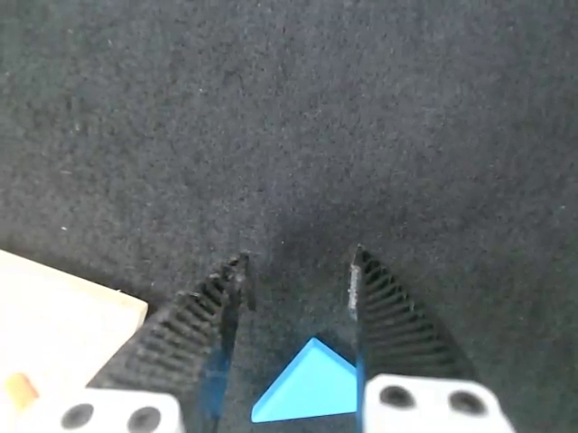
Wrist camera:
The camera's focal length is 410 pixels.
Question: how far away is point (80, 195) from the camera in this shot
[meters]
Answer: 0.131

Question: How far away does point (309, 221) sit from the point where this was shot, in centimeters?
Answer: 13.2

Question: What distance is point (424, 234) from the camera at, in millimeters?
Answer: 133

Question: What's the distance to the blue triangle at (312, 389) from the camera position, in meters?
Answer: 0.136

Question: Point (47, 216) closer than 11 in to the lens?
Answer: yes

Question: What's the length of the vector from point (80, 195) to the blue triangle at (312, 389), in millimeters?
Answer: 98

